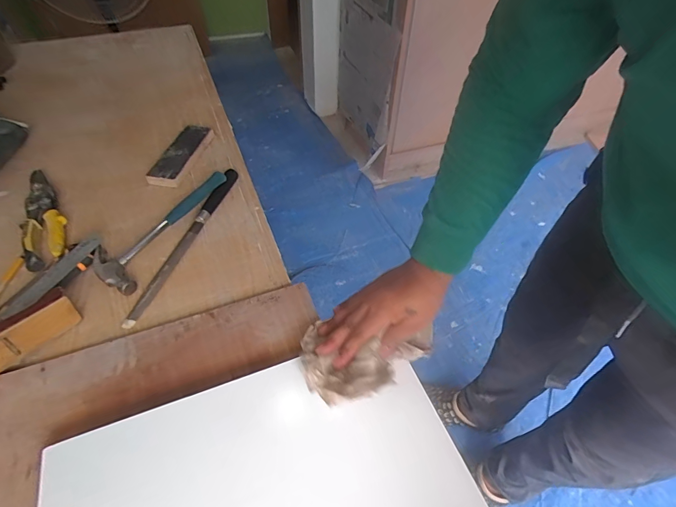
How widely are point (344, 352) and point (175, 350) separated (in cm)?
21.8

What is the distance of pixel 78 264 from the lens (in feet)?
1.836

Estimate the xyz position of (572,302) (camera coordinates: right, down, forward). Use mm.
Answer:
(388, 81, 635)

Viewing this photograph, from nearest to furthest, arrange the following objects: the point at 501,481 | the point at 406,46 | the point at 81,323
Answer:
1. the point at 81,323
2. the point at 501,481
3. the point at 406,46

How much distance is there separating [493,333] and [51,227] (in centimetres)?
113.5

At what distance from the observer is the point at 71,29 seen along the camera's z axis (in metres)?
1.497

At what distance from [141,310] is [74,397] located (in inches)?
5.03

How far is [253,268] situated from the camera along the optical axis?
588 millimetres

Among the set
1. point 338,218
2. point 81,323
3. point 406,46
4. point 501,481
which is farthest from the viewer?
point 338,218

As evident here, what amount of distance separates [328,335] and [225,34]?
92.00 inches

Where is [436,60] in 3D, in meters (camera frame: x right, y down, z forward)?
(0.366, -0.717, 1.428)

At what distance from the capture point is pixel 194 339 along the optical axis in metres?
0.502

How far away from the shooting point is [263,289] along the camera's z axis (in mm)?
566

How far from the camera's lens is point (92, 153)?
2.501 ft

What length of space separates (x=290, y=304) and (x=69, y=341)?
289 millimetres

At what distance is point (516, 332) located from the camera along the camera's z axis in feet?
2.370

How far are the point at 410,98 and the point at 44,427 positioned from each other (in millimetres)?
1413

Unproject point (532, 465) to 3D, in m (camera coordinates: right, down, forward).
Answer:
(0.376, 0.410, 0.746)

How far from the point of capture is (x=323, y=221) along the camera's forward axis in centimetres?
150.1

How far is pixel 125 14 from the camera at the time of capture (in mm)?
1488

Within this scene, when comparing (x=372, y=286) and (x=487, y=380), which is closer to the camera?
(x=372, y=286)

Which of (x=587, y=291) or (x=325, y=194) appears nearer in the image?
(x=587, y=291)

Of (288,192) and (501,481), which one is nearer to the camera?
(501,481)
